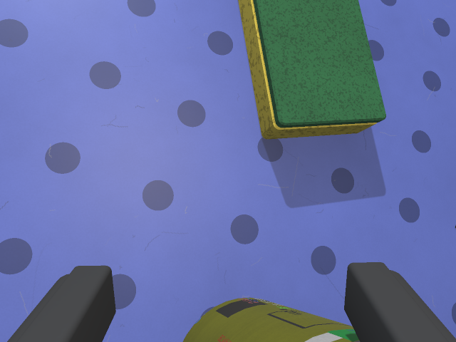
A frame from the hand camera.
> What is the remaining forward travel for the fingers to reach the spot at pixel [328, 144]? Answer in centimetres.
About 14 centimetres, forward only.
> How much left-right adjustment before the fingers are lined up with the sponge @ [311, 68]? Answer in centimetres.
About 5 centimetres to the right.
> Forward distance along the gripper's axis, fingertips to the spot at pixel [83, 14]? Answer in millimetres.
The spot at pixel [83, 14] is 134 millimetres ahead.
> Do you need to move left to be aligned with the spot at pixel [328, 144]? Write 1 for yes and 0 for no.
0
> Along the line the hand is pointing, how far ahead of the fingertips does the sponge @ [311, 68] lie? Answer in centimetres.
13 centimetres more.
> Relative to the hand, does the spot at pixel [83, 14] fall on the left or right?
Left, judging by the image.
